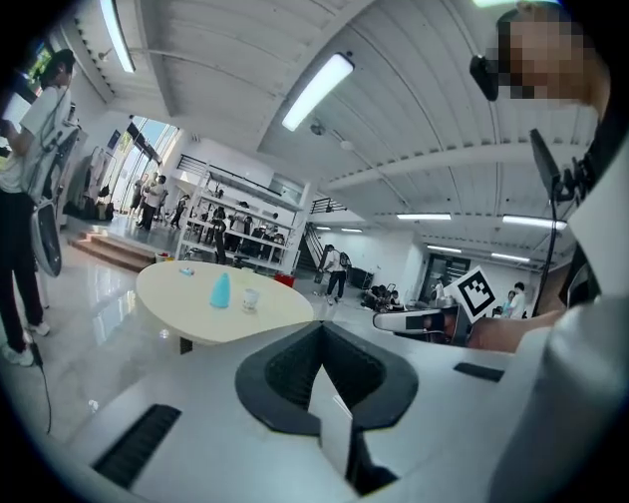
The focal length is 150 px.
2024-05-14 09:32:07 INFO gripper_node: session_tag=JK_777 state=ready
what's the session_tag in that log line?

The session_tag is JK_777.

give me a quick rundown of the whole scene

A fisheye view over a gripper shows a large, bright indoor space with a pale table holding a few small items. Several people are standing around, with shelving and stairs in the background. Someone is close to the camera on the right, and there's a black and white square marker nearby.

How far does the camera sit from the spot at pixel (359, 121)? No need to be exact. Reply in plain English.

Looks like 1.6 meters.

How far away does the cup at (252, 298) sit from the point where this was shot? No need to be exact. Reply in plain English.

The depth is 0.6 meters.

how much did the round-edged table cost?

Can't tell from a photo.

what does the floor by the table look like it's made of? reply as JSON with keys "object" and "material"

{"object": "floor", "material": "polished stone or tile"}

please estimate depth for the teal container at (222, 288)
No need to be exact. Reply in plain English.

0.6 meters or so.

